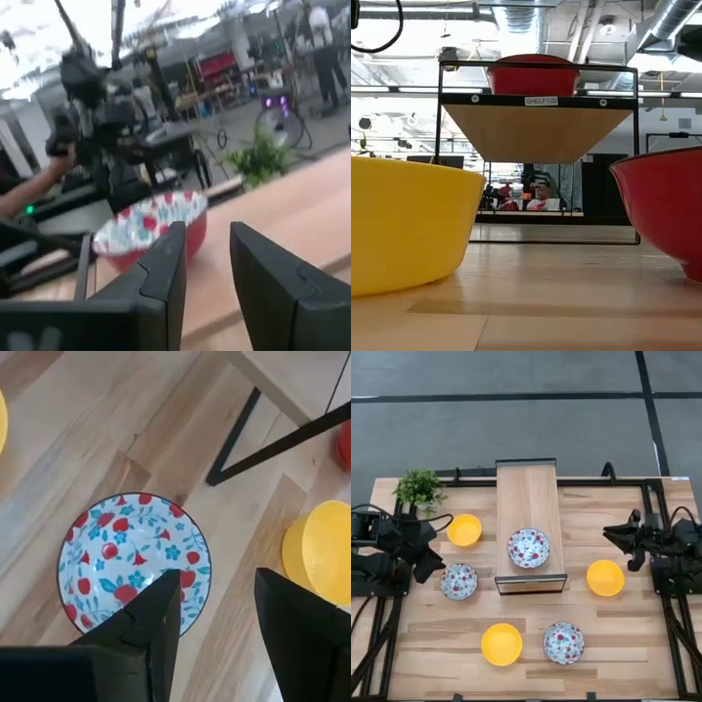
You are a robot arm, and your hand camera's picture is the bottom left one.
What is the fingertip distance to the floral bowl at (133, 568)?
18.2 centimetres
